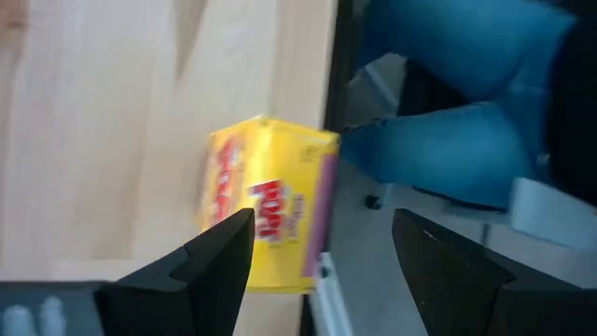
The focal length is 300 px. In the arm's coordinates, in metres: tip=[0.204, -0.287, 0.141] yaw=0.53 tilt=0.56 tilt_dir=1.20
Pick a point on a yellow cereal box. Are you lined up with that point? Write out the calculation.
Yellow cereal box: at (271, 204)
Spot straight below the gripper: (302, 215)
Offset right in the image ≈ -0.013 m
Offset up in the image ≈ 0.005 m
Image right, in the arm's axes = (cos(yaw), sin(yaw)) = (cos(0.53), sin(0.53)) = (0.863, 0.506)
Image up, in the arm's axes = (-sin(yaw), cos(yaw)) = (-0.506, 0.863)
Move = offset right · image right + offset up · image up = -0.013 · (0.863, 0.506) + 0.005 · (-0.506, 0.863) = (-0.014, -0.002) m
Target = tip + move = (0.204, -0.287) + (-0.014, -0.002) = (0.190, -0.289) m
Distance to move = √((-0.014)² + (-0.002)²) = 0.014 m
Lined up (within 0.02 m)? 0.014 < 0.02, so yes
